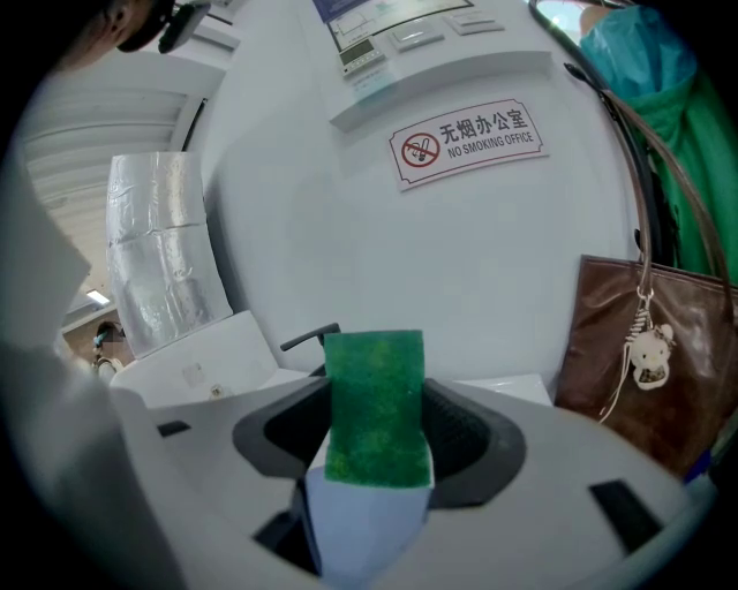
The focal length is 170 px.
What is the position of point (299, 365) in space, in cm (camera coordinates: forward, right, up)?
(54.0, -25.2, -24.6)

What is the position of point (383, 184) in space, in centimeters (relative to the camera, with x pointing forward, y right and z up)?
(28.6, 1.8, 19.8)

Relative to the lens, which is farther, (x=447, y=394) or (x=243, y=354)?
(x=243, y=354)

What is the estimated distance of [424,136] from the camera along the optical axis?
0.230m

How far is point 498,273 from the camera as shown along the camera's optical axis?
24.5cm

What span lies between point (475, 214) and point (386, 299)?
21.8 centimetres

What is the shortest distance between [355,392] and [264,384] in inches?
22.52

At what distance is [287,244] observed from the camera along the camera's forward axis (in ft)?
1.379

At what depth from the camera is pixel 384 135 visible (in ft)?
0.839

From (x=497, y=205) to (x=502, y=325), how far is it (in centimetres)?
19.9

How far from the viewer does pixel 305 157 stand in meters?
0.333

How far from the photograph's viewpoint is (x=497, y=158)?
0.641 ft

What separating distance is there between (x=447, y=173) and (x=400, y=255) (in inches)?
6.35

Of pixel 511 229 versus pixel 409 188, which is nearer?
pixel 511 229

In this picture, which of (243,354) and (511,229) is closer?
(511,229)

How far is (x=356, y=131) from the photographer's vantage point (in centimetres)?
27.2

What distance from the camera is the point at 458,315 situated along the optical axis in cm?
29.1

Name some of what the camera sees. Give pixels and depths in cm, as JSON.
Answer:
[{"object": "green scrubber", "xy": [374, 399], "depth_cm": 9.6}]
